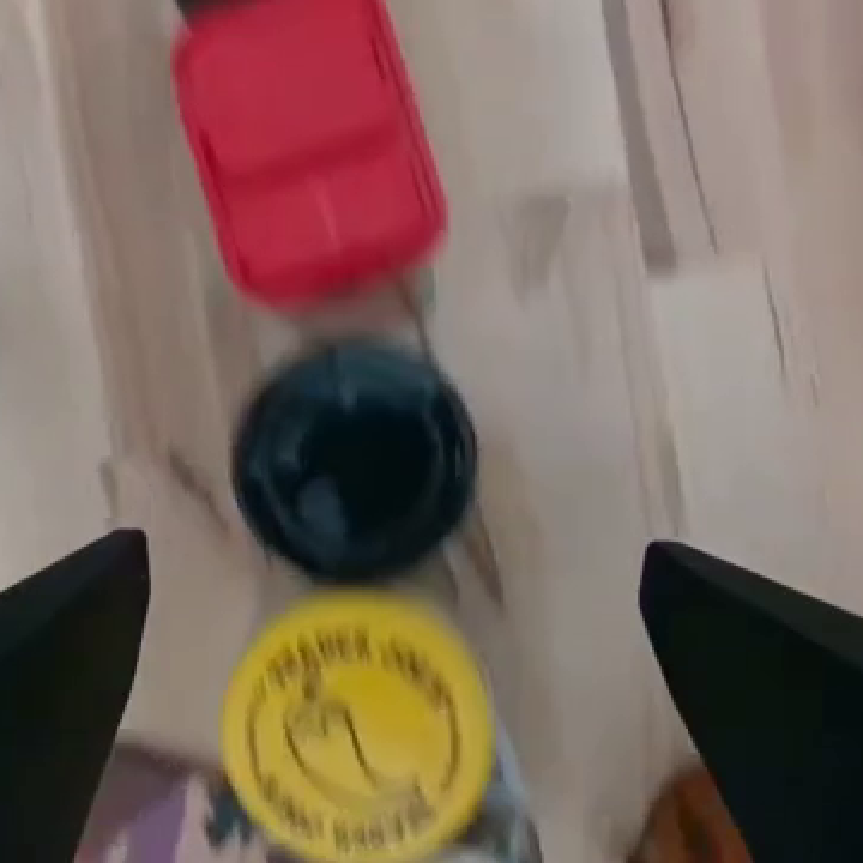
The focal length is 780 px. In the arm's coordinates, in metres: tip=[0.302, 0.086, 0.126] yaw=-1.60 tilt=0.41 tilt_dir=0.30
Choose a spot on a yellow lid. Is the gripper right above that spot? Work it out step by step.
Yellow lid: pixel (358, 715)
Spot straight below the gripper: (409, 546)
Offset right in the picture: about -0.008 m
Offset up in the picture: about -0.029 m
Picture right, in the arm's axes = (cos(yaw), sin(yaw)) = (cos(-1.60), sin(-1.60)) = (-0.029, -1.000)
Picture up, in the arm's axes = (-sin(yaw), cos(yaw)) = (1.000, -0.029)
Move = offset right * picture right + offset up * picture up = -0.008 * (-0.029, -1.000) + (-0.029) * (1.000, -0.029) = (-0.029, 0.009) m
Goal = tip + move = (0.302, 0.086) + (-0.029, 0.009) = (0.273, 0.095) m
Length of the move = sqrt((-0.029)^2 + 0.009^2) = 0.030 m
Lined up (within 0.02 m)? 0.030 >= 0.02, so no
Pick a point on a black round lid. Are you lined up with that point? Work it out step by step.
Black round lid: pixel (358, 444)
Spot straight below the gripper: (409, 546)
Offset right in the picture: about -0.009 m
Offset up in the picture: about 0.018 m
Picture right, in the arm's axes = (cos(yaw), sin(yaw)) = (cos(-1.60), sin(-1.60)) = (-0.029, -1.000)
Picture up, in the arm's axes = (-sin(yaw), cos(yaw)) = (1.000, -0.029)
Move = offset right * picture right + offset up * picture up = -0.009 * (-0.029, -1.000) + 0.018 * (1.000, -0.029) = (0.018, 0.008) m
Goal = tip + move = (0.302, 0.086) + (0.018, 0.008) = (0.320, 0.094) m
Length of the move = sqrt(0.018^2 + 0.008^2) = 0.01970 m
Lined up (within 0.02 m)? 0.01970 < 0.02, so yes
